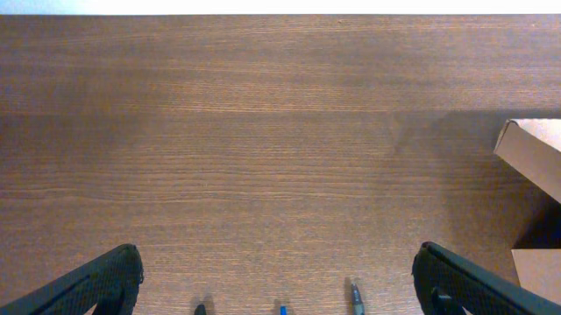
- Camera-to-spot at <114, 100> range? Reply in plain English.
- The depth is 13.5 inches.
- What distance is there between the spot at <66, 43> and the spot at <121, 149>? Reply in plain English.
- I get 7.0 inches.
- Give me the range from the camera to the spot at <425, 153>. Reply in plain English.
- 12.9 inches.
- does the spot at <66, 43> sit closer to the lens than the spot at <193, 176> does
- No
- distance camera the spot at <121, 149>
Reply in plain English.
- About 12.7 inches.
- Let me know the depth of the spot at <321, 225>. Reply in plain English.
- 11.8 inches from the camera.
